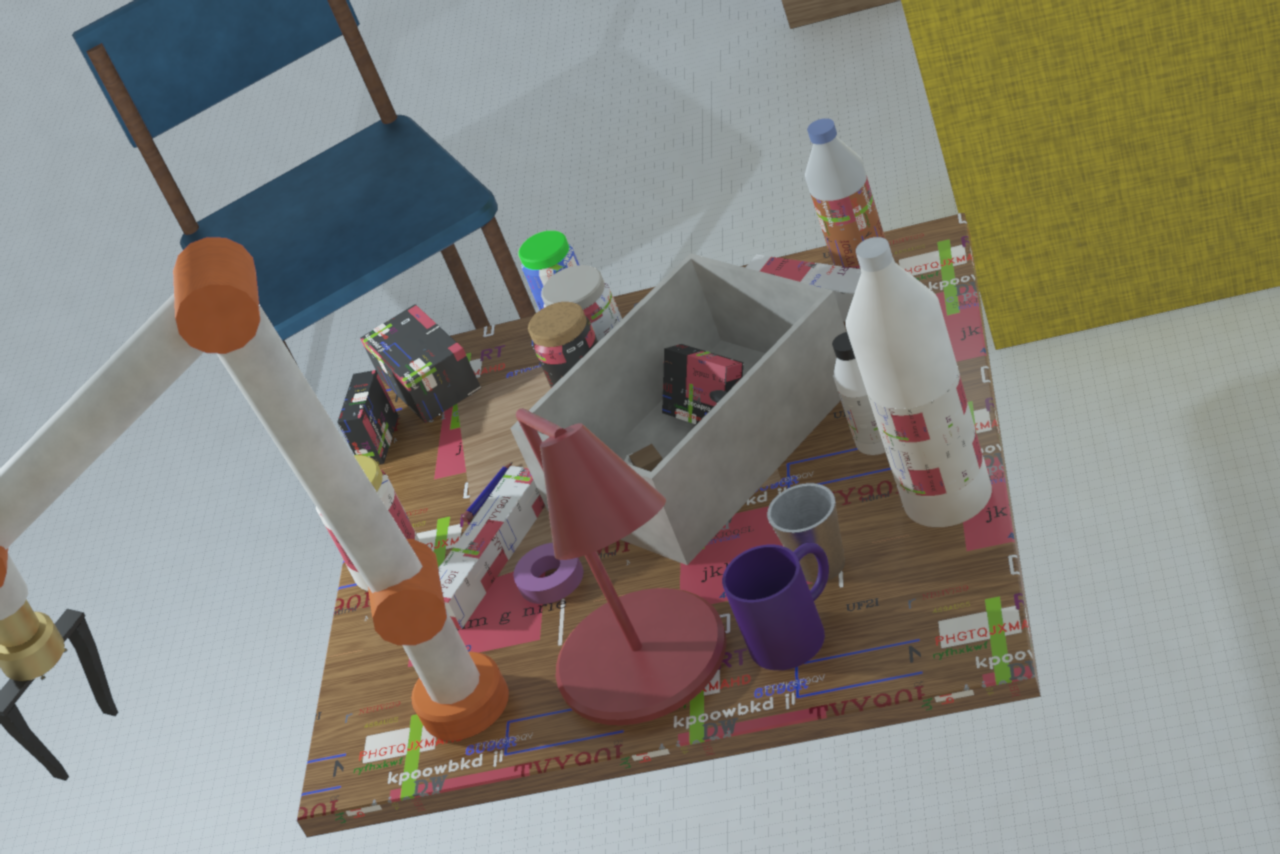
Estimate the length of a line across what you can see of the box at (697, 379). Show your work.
True span ~ 8.0 cm
Edge pixels: (686, 420), (706, 351)
Apparent span = sqrt((706 - 686)**2 + (420 - 351)**2) = 72 px
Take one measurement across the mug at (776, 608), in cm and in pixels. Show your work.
True span ~ 11.6 cm
Edge pixels: (774, 545), (778, 670)
Apparent span = sqrt((778 - 774)**2 + (670 - 545)**2) = 125 px
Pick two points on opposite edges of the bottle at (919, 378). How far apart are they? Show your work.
True span ~ 8.6 cm
Edge pixels: (868, 395), (957, 367)
Apparent span = sqrt((957 - 868)**2 + (395 - 367)**2) = 93 px
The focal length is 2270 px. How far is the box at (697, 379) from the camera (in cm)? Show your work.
Depth = focal length * true span / apparent span = 2270 * 8.0 / 72 = 252.2 cm
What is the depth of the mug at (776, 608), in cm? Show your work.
Depth = focal length * true span / apparent span = 2270 * 11.6 / 125 = 210.7 cm
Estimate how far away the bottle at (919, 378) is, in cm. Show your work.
Depth = focal length * true span / apparent span = 2270 * 8.6 / 93 = 209.9 cm
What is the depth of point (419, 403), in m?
2.57
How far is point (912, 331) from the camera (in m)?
2.05
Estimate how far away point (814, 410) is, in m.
2.36
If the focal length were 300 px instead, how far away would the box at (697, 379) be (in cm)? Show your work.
Depth = focal length * true span / apparent span = 300 * 8.0 / 72 = 33.3 cm
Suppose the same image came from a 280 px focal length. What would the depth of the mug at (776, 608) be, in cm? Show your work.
Depth = focal length * true span / apparent span = 280 * 11.6 / 125 = 26.0 cm
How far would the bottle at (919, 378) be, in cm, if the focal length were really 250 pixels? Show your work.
Depth = focal length * true span / apparent span = 250 * 8.6 / 93 = 23.1 cm
